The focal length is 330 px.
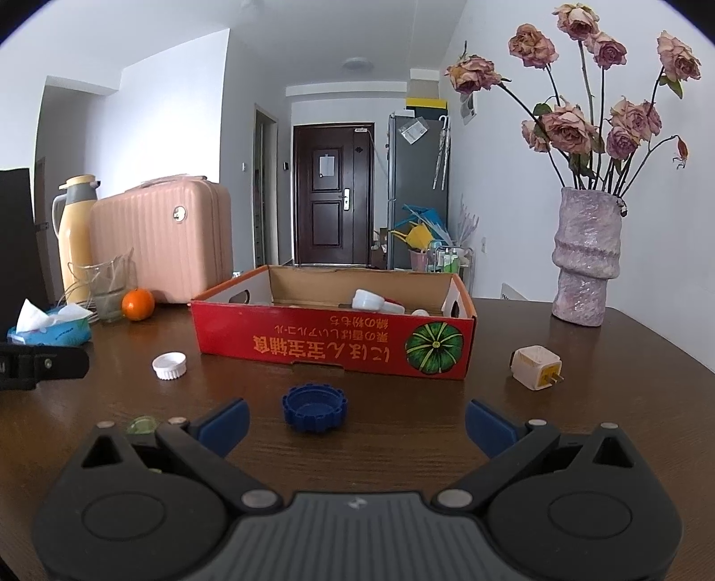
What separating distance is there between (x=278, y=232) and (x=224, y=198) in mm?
3665

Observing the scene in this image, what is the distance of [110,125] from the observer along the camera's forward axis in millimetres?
2233

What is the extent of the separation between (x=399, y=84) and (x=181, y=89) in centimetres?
281.7

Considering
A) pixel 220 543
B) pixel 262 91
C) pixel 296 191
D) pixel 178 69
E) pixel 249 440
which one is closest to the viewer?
pixel 220 543

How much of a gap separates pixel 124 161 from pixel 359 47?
265.4 centimetres

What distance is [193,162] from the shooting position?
2382mm

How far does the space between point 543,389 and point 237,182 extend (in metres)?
3.20

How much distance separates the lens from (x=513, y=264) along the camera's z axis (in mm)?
1368

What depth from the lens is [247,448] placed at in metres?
0.23

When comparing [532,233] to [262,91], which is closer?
[532,233]

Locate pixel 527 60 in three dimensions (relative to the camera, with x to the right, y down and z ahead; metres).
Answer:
(0.244, -0.383, 0.322)

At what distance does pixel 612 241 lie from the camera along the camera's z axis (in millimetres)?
426

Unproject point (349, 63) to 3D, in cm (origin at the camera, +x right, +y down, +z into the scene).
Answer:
(-11.5, -302.9, 301.2)

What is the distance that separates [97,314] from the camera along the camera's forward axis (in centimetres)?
50.2

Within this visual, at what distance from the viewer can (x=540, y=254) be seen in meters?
1.09

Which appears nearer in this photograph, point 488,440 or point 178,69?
point 488,440

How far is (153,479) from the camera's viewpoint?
54 mm

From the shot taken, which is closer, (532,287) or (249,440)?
(249,440)

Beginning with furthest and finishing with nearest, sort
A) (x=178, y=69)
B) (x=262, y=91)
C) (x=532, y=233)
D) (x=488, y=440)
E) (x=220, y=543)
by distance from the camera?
1. (x=262, y=91)
2. (x=178, y=69)
3. (x=532, y=233)
4. (x=488, y=440)
5. (x=220, y=543)

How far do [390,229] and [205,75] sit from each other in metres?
2.29

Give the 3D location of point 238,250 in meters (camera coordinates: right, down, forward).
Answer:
(-1.184, -0.707, 3.070)

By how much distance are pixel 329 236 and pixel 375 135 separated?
1632 millimetres

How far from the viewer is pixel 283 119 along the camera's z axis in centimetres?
383.7
